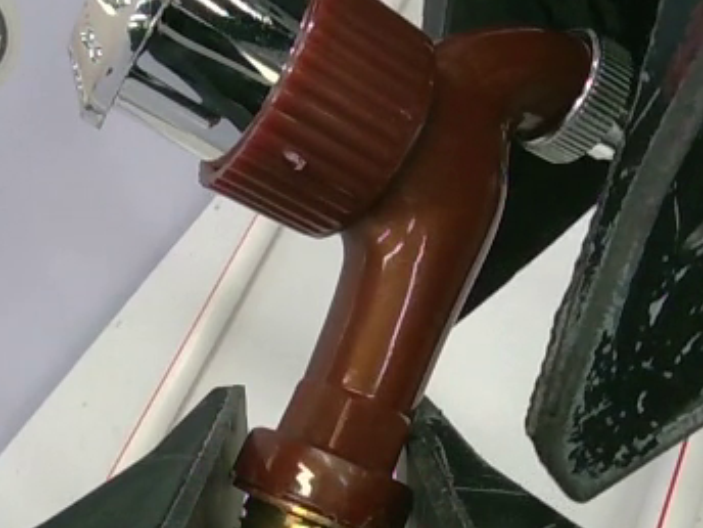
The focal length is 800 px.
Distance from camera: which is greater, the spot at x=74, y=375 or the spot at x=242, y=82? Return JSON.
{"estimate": "spot at x=74, y=375"}

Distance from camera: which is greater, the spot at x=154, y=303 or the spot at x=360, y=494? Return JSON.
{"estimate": "spot at x=154, y=303"}

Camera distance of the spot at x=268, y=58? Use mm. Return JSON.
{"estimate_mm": 107}

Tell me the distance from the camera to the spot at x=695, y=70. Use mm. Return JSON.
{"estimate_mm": 95}

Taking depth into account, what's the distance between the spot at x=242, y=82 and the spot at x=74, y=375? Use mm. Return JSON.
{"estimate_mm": 669}

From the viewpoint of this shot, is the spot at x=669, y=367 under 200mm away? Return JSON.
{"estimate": true}

